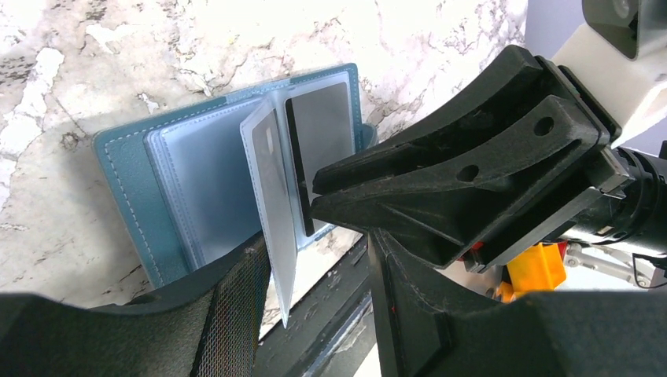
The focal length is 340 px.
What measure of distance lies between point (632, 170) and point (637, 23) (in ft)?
0.25

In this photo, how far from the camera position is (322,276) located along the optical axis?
9.81 inches

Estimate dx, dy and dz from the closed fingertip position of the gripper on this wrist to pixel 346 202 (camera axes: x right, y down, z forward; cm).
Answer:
(1.2, -1.4, 1.9)

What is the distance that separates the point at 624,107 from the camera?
0.420 ft

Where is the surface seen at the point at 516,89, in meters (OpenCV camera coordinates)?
(0.082, -0.047, 0.154)

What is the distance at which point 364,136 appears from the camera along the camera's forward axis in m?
0.23

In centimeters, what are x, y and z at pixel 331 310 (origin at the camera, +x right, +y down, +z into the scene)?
(-0.4, 9.2, 26.7)

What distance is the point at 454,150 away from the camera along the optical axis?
0.18 m

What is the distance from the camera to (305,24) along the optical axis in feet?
0.61

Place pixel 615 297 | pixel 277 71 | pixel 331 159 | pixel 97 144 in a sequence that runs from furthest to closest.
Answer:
pixel 331 159, pixel 277 71, pixel 97 144, pixel 615 297

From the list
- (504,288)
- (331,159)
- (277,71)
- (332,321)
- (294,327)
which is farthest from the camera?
(504,288)

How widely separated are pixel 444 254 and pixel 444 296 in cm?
11.5

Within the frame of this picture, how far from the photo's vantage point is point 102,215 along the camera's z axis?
12.7 centimetres

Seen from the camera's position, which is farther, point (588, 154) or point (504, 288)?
point (504, 288)

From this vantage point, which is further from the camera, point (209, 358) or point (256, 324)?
point (256, 324)

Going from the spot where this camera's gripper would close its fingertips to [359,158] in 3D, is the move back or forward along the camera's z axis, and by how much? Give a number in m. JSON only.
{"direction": "forward", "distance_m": 0.033}

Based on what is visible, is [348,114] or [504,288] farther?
[504,288]

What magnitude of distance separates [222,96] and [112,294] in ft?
0.31

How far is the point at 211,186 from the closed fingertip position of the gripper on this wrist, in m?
0.05

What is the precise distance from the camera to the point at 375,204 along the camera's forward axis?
16.9 cm

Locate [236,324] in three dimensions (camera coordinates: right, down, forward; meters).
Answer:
(-0.027, 0.035, 0.090)

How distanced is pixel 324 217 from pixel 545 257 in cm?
65.7

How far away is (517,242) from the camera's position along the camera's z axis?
0.531 feet

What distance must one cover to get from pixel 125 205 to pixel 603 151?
0.17 meters

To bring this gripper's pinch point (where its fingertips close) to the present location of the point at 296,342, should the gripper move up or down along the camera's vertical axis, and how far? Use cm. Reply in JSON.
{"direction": "down", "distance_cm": 8.7}

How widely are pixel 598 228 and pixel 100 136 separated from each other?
217mm

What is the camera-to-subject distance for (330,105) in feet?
0.66
